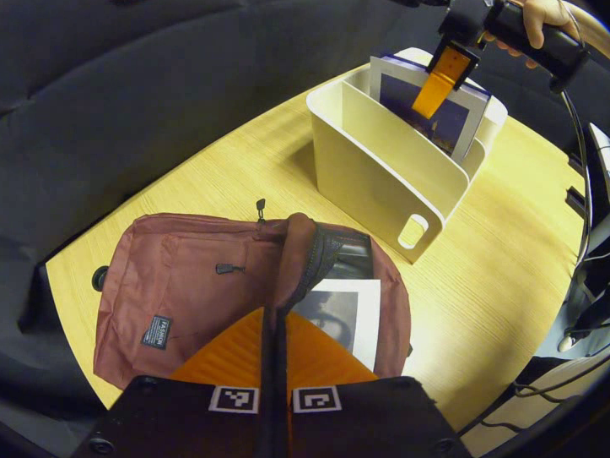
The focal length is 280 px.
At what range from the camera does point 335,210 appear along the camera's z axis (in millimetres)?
455

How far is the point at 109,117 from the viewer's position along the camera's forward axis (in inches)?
10.77

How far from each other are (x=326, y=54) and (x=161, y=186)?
505mm

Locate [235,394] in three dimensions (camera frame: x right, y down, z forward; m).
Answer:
(-0.019, 0.059, 0.067)

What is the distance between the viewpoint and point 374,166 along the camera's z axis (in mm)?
303

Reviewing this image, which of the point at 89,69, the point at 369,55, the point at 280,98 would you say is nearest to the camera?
the point at 89,69

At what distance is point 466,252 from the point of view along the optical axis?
39.4 centimetres

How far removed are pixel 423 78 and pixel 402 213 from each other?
0.199 metres

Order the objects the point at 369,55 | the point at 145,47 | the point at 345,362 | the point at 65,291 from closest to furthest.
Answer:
the point at 345,362 → the point at 145,47 → the point at 65,291 → the point at 369,55

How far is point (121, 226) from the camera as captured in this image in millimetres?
433

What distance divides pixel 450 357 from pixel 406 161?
339mm

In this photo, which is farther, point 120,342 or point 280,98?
point 280,98

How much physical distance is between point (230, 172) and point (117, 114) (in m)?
0.252

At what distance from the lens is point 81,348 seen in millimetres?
306

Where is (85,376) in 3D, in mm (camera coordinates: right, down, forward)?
(-352, 307, 278)

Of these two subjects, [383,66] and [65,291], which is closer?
[383,66]

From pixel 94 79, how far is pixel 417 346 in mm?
591

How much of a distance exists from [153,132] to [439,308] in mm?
549

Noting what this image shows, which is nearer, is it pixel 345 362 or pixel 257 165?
pixel 345 362

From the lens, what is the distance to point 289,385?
0.260ft

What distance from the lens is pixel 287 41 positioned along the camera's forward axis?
39.3cm

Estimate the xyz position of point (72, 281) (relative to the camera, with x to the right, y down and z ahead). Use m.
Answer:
(-0.437, 0.132, 0.366)

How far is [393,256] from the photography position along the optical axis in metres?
0.400
